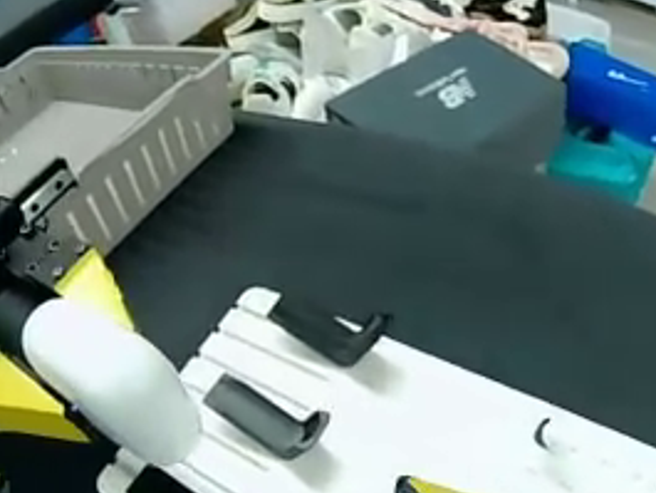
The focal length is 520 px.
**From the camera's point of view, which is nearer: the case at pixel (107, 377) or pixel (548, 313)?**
case at pixel (107, 377)

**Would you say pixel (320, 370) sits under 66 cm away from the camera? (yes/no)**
yes

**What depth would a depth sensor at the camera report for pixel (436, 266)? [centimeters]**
33.8

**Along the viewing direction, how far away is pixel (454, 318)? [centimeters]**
30.8

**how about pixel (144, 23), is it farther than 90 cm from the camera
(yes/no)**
yes

